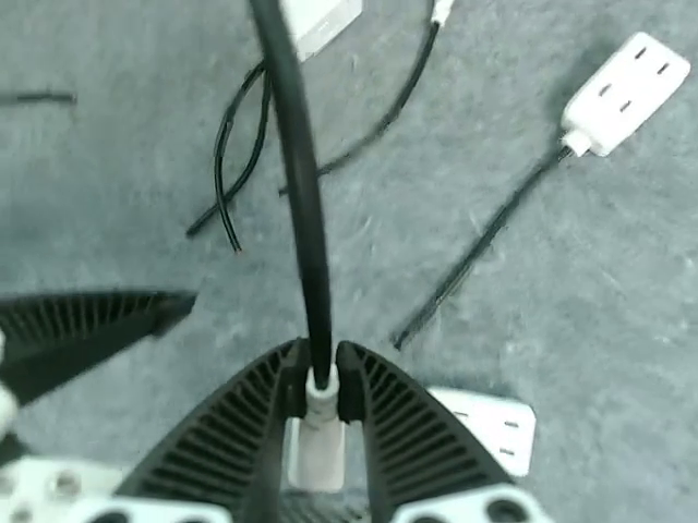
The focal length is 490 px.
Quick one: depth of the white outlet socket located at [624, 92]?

21.8 cm.

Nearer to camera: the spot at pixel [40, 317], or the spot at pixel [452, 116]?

The spot at pixel [40, 317].

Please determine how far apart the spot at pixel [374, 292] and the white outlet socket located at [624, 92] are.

14.5 cm.

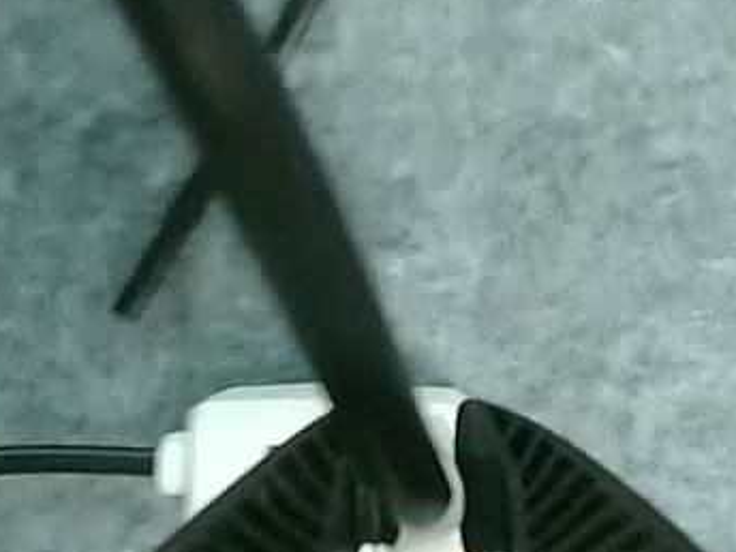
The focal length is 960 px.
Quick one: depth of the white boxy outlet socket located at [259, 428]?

17.4 cm.

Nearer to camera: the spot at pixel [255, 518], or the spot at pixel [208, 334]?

The spot at pixel [255, 518].

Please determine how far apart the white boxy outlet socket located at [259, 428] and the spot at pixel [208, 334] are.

2.7 cm.

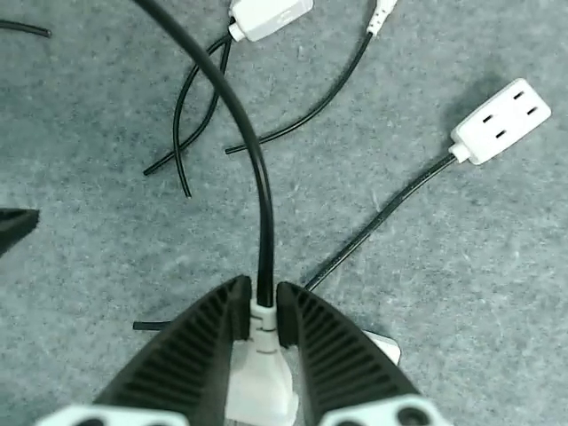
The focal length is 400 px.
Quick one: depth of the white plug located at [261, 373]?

12.6 cm.

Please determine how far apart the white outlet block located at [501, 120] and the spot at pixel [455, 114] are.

2.9 cm.

